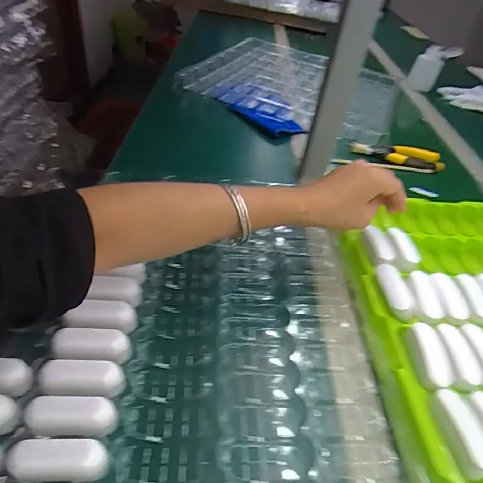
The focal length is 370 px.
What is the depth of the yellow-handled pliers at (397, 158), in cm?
71.6
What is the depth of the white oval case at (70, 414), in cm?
28.6
